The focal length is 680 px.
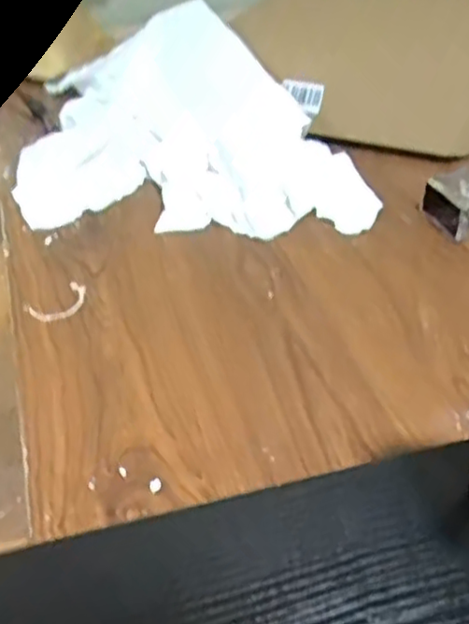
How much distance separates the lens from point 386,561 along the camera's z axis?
349 millimetres

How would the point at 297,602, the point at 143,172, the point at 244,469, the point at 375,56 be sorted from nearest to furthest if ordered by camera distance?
the point at 297,602, the point at 244,469, the point at 143,172, the point at 375,56

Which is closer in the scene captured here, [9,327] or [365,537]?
[365,537]

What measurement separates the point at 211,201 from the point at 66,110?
0.327 m

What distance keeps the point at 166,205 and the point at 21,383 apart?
25.8 cm

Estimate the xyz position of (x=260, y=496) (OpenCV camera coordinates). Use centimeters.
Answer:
(1.4, 10.4, 38.4)

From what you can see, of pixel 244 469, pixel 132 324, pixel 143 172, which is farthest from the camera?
pixel 143 172

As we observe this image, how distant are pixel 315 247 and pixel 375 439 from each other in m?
0.236

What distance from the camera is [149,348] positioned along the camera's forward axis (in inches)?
21.59

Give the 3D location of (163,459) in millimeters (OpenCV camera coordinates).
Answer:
(-50, 102, 468)

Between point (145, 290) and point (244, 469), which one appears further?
point (145, 290)

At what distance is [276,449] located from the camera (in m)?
0.466

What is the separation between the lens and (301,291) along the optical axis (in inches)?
23.57

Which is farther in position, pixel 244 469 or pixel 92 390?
pixel 92 390

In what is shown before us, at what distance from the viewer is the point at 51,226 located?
2.323 ft

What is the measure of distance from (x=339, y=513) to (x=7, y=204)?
53.4cm

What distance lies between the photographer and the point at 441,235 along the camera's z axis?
2.133 ft

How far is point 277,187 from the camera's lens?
70.2 cm

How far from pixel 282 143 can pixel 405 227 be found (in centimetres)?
16.8

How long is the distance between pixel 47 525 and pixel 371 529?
20.7 centimetres

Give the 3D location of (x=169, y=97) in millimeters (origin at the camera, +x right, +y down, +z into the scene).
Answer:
(-82, -270, 864)

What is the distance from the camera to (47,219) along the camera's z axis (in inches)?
28.23

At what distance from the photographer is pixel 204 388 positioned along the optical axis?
509 mm
